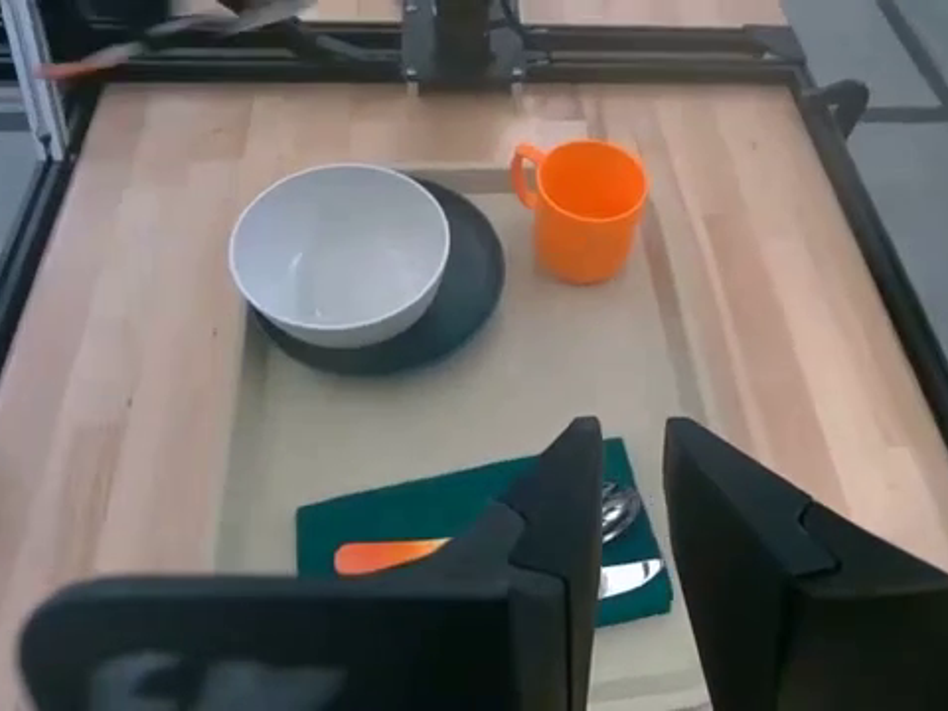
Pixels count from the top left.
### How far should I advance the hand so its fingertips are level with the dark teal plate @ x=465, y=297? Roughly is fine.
The dark teal plate @ x=465, y=297: 39 centimeters.

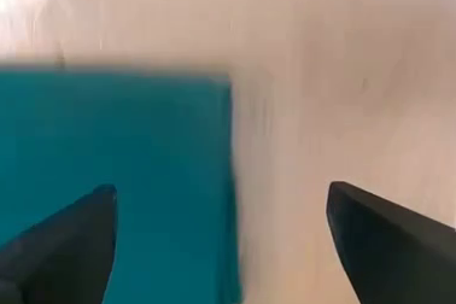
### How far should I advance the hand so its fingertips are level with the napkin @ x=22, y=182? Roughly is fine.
The napkin @ x=22, y=182: 7 centimeters.

